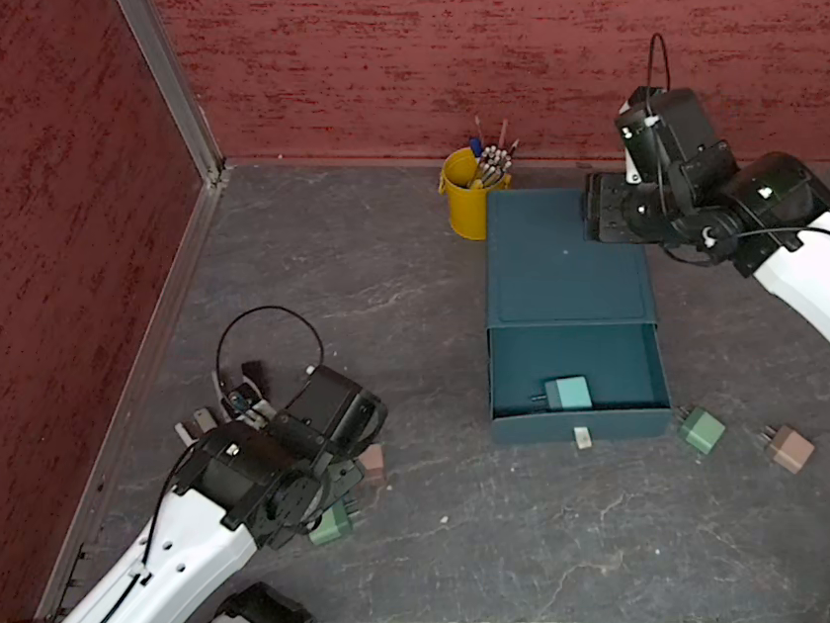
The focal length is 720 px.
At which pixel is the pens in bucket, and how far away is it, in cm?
(496, 161), 100.4 cm
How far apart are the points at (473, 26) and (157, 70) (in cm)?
48.5
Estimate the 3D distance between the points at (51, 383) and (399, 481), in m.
0.431
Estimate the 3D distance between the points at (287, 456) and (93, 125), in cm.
63.8
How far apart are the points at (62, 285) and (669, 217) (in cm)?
74.7
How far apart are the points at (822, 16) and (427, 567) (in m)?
0.921
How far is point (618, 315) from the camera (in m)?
0.774
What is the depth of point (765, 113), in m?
1.189
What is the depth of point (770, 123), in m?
1.207
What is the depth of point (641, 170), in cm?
57.7
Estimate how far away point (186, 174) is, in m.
1.211
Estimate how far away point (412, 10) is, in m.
1.036
